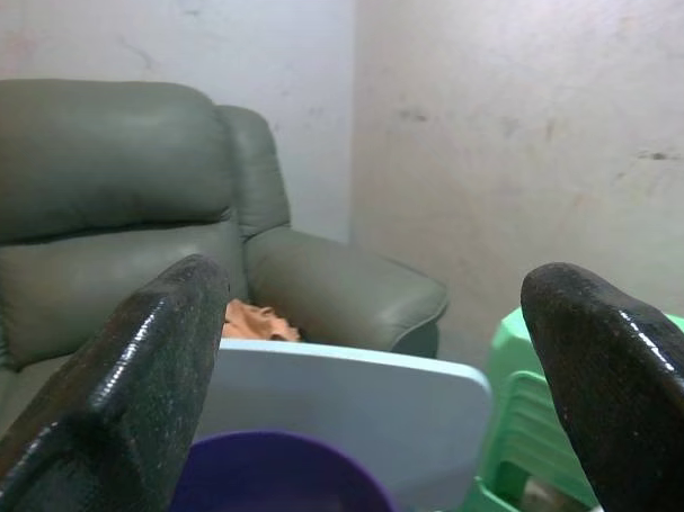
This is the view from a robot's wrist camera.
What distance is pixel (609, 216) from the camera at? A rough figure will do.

35 inches

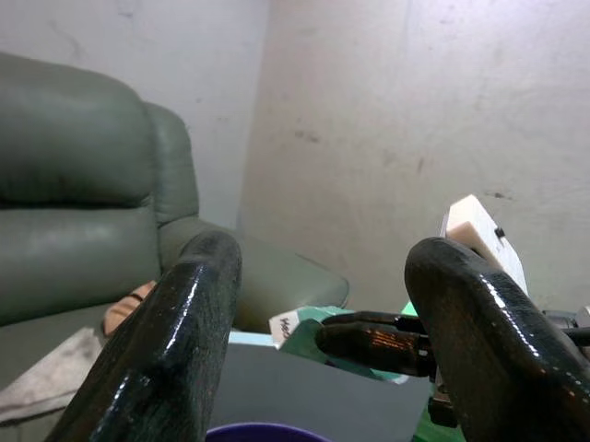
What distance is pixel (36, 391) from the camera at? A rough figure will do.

24 inches

